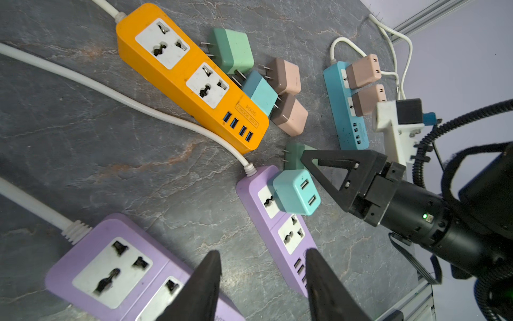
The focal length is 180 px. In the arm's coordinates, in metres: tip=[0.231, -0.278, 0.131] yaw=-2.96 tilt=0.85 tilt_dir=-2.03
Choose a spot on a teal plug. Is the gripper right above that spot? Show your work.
Teal plug: pixel (296, 191)
Spot straight below the gripper: (194, 228)
Gap right in the image ≈ 0.073 m
Gap up in the image ≈ 0.034 m
Image right, in the arm's axes = (cos(yaw), sin(yaw)) = (cos(-2.96), sin(-2.96)) = (-0.984, -0.181)
Image up, in the arm's axes = (-sin(yaw), cos(yaw)) = (0.181, -0.984)
Move = gap right × image right + gap up × image up = 0.073 × (-0.984, -0.181) + 0.034 × (0.181, -0.984) = (-0.066, -0.047) m
New position = tip + move = (0.231, -0.278) + (-0.066, -0.047) = (0.165, -0.325) m
Length of the move = √((-0.066)² + (-0.047)²) = 0.081 m
Lined up (within 0.02 m)? 0.081 ≥ 0.02, so no
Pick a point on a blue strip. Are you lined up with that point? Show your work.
Blue strip: pixel (344, 116)
Spot straight below the gripper: (194, 228)
Gap right in the image ≈ 0.253 m
Gap up in the image ≈ 0.163 m
Image right, in the arm's axes = (cos(yaw), sin(yaw)) = (cos(-2.96), sin(-2.96)) = (-0.984, -0.181)
Image up, in the arm's axes = (-sin(yaw), cos(yaw)) = (0.181, -0.984)
Move = gap right × image right + gap up × image up = 0.253 × (-0.984, -0.181) + 0.163 × (0.181, -0.984) = (-0.219, -0.206) m
New position = tip + move = (0.231, -0.278) + (-0.219, -0.206) = (0.012, -0.484) m
Length of the move = √((-0.219)² + (-0.206)²) = 0.301 m
Lined up (within 0.02 m)? 0.301 ≥ 0.02, so no
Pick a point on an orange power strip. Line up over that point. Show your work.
Orange power strip: pixel (191, 75)
Spot straight below the gripper: (194, 228)
Gap right in the image ≈ -0.020 m
Gap up in the image ≈ 0.139 m
Image right, in the arm's axes = (cos(yaw), sin(yaw)) = (cos(-2.96), sin(-2.96)) = (-0.984, -0.181)
Image up, in the arm's axes = (-sin(yaw), cos(yaw)) = (0.181, -0.984)
Move = gap right × image right + gap up × image up = -0.020 × (-0.984, -0.181) + 0.139 × (0.181, -0.984) = (0.045, -0.133) m
New position = tip + move = (0.231, -0.278) + (0.045, -0.133) = (0.276, -0.411) m
Length of the move = √(0.045² + (-0.133)²) = 0.140 m
Lined up to begin with (within 0.02 m)? 0.140 ≥ 0.02, so no
